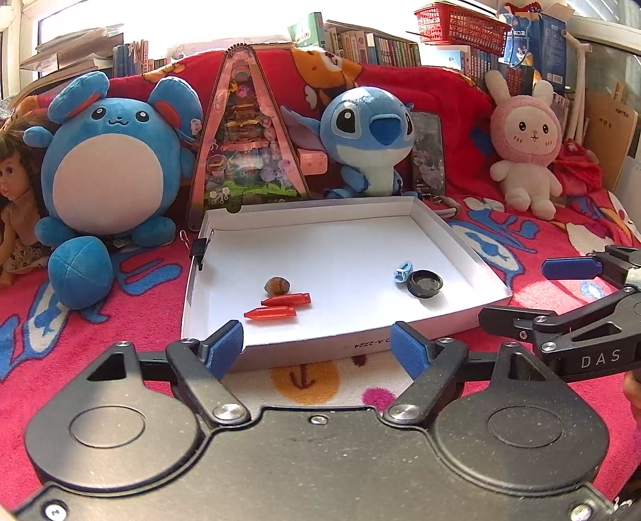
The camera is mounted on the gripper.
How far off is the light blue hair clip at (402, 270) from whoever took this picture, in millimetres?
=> 305 mm.
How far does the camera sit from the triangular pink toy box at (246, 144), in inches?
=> 14.2 in.
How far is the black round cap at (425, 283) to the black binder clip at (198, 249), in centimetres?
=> 23.6 cm.
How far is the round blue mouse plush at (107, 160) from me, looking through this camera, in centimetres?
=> 26.5 cm.
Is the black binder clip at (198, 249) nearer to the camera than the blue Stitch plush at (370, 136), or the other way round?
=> The black binder clip.
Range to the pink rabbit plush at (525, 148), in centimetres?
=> 45.9 cm.
